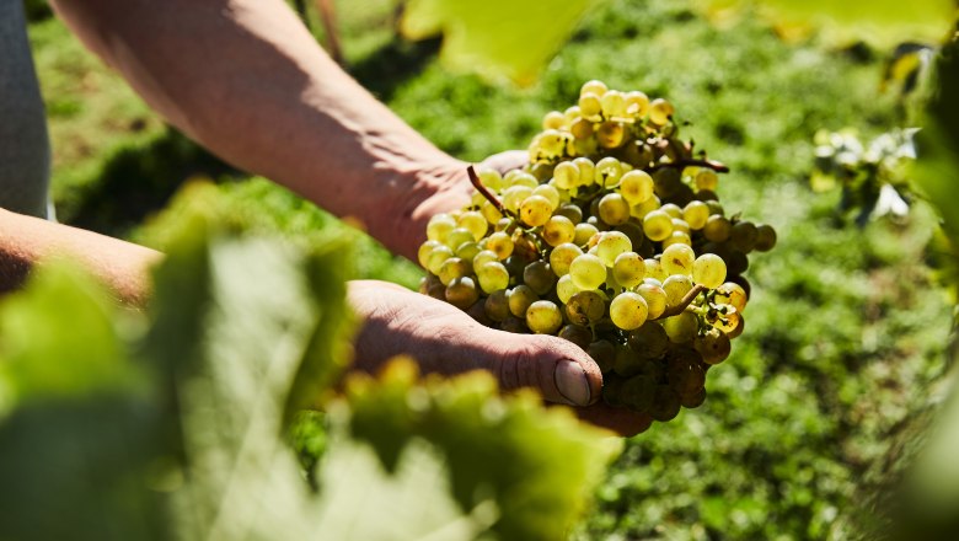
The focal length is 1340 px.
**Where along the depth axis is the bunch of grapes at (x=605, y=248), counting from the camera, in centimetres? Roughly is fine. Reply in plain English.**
I'd say 63 cm.

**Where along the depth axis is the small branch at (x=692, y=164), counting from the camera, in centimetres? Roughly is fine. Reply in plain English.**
I'd say 71 cm.

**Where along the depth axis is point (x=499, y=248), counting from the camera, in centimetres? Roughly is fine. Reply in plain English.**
I'd say 67 cm.

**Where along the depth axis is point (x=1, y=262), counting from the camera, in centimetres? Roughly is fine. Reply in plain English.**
I'd say 57 cm.

